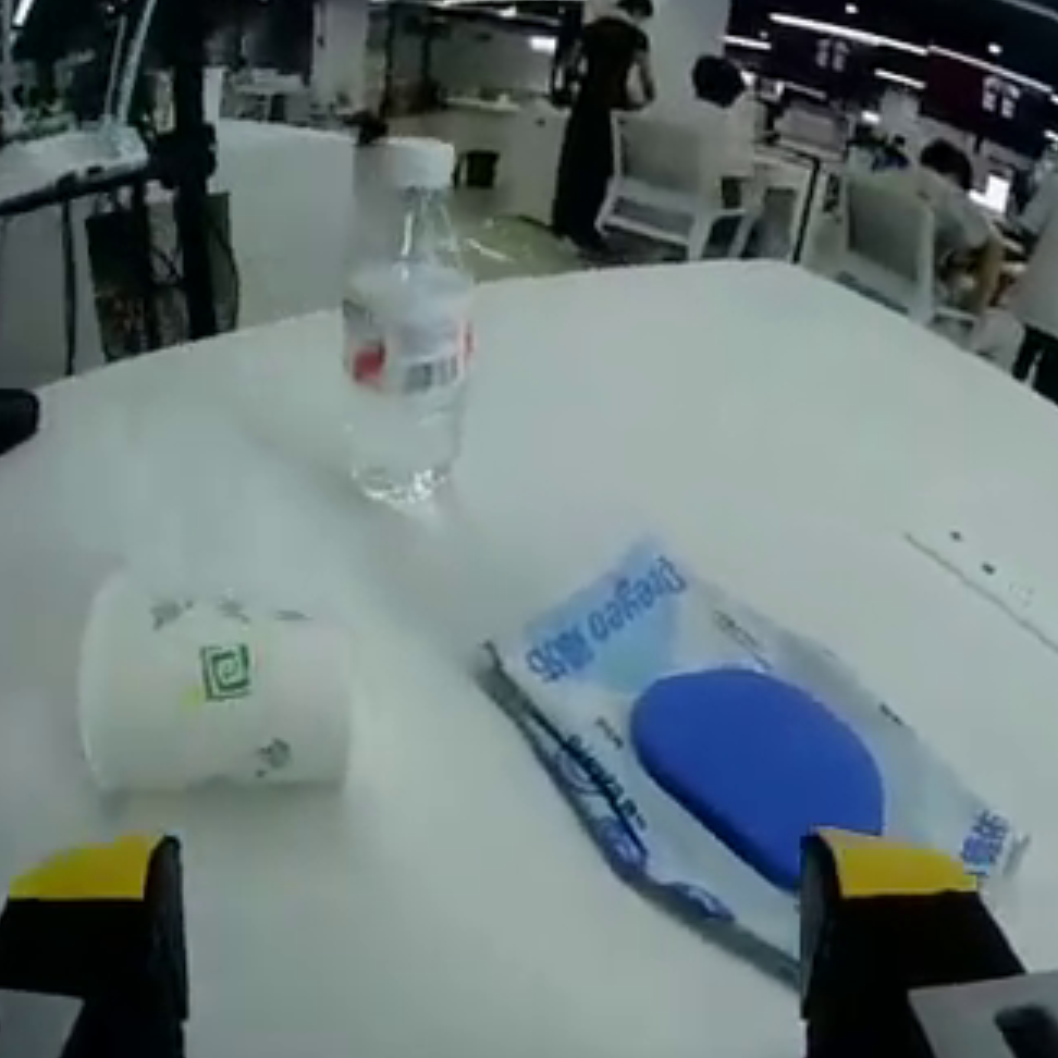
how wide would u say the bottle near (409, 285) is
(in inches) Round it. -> Roughly 2 in.
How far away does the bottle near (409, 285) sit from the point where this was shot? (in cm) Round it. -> Roughly 28 cm.
